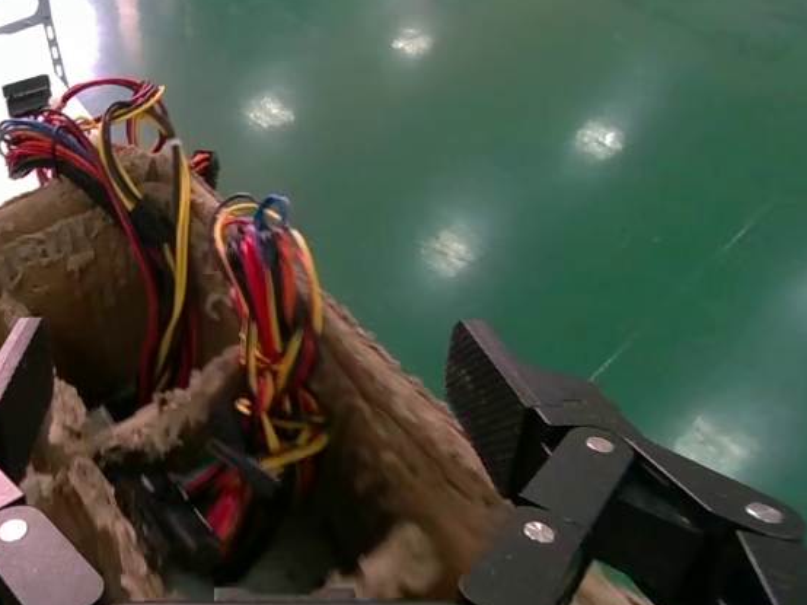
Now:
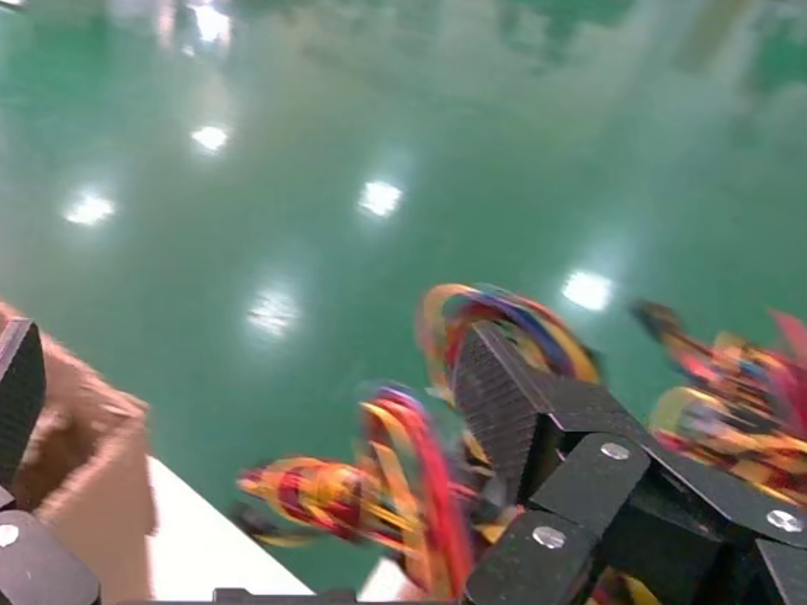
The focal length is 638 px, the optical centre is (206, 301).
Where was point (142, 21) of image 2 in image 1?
out of view
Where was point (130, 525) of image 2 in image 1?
out of view
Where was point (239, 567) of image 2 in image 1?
out of view
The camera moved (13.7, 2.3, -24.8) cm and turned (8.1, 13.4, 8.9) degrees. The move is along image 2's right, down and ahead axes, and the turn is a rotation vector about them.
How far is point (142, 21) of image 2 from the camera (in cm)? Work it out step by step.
Match in image 1: out of view, so can't triangulate
Depth by eye ≈ 345.5 cm
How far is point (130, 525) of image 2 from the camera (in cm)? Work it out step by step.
Match in image 1: out of view, so can't triangulate
Depth by eye ≈ 42.3 cm
